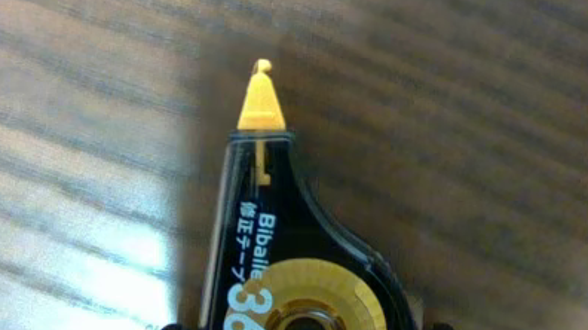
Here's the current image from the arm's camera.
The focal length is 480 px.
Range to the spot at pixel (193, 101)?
The spot at pixel (193, 101) has a depth from the camera of 90 mm.

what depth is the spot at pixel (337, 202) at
The depth at the spot at pixel (337, 202) is 91 mm.

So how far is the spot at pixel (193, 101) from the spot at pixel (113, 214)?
The straight-line distance between the spot at pixel (193, 101) and the spot at pixel (113, 214) is 27 mm.

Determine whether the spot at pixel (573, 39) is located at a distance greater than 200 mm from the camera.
No.

